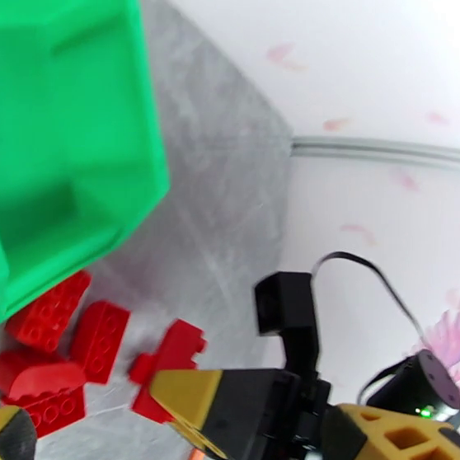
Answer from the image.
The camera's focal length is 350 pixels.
Question: Is the green bin @ 42,107 located on the left relative to the gripper in this image?
Answer: Yes

Question: Approach-axis distance from fingertips to the green bin @ 42,107, please. [centimetres]
Answer: 16.6 cm

Question: wrist cam: the green bin @ 42,107 above or below the jaws' center line, how far
[centimetres]
Answer: 8.1 cm up

